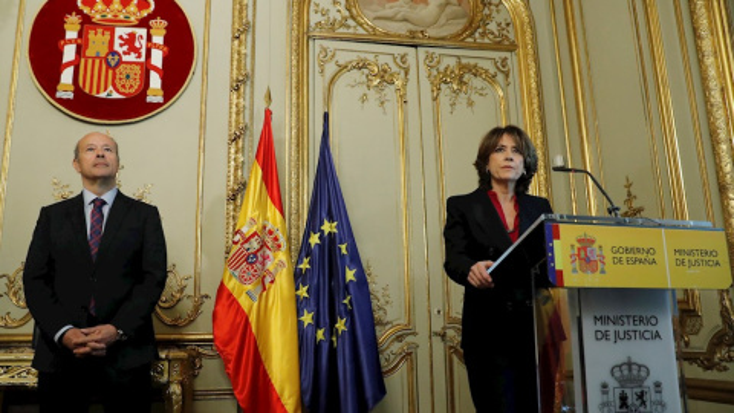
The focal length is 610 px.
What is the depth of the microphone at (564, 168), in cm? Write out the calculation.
Edges: (554, 157), (620, 209)
Real size parallel to the image plane ≈ 31.2 cm
Size in the image = √((620 − 554)² + (209 − 157)²) = 84 px
Depth = focal length × real size ÷ size in the image = 610 × 31.2 ÷ 84 = 226.6 cm
